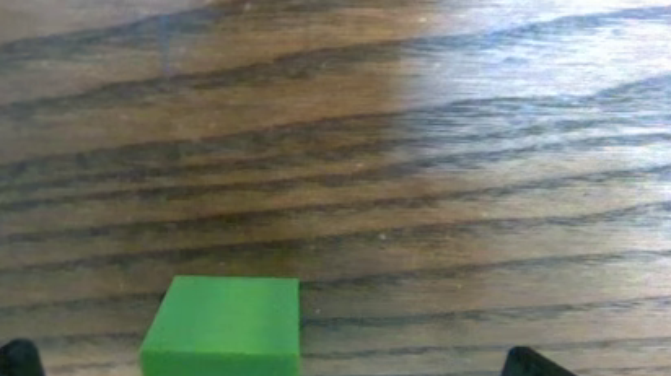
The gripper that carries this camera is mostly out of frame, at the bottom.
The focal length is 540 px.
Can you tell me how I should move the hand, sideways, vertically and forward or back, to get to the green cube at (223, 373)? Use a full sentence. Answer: Your fingertips get to the green cube at (223, 373) if you move the hand 0.007 m to the left, 0.010 m up and 0.010 m back.
